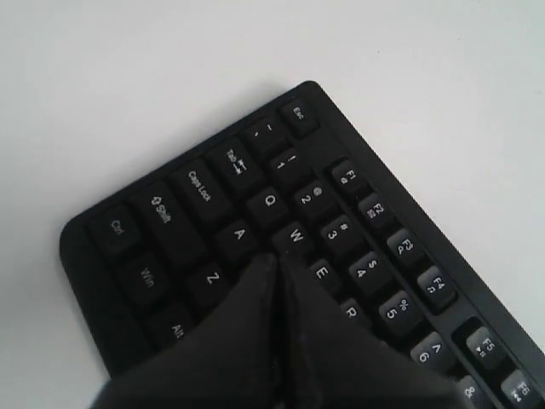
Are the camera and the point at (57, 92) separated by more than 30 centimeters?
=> no
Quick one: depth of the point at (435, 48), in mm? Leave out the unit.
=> 249
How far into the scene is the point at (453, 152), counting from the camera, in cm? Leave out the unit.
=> 22.4
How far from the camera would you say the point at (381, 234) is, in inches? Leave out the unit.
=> 7.1
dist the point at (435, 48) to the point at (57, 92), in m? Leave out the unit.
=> 0.209
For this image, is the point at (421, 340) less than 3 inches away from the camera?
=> no
